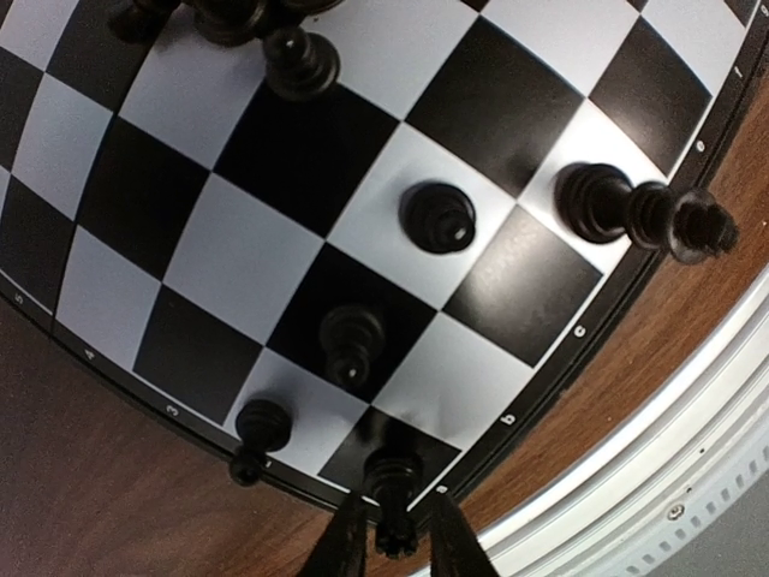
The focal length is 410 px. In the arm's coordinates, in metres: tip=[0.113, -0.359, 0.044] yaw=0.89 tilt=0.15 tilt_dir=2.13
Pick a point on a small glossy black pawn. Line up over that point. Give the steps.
Small glossy black pawn: pixel (262, 423)
Where the gripper would land: (399, 510)
Error right in the image ≈ -0.035 m
Error up in the image ≈ 0.019 m
Image right, in the arm's axes = (cos(yaw), sin(yaw)) = (cos(0.89), sin(0.89)) = (0.629, 0.777)
Image up, in the arm's axes = (-sin(yaw), cos(yaw)) = (-0.777, 0.629)
Move = error right × image right + error up × image up = -0.035 × (0.629, 0.777) + 0.019 × (-0.777, 0.629) = (-0.037, -0.015) m
Target = tip + move = (0.113, -0.359) + (-0.037, -0.015) = (0.076, -0.374) m
Length of the move = √((-0.037)² + (-0.015)²) = 0.040 m
Lined up before moving (within 0.02 m)? 0.040 ≥ 0.02, so no
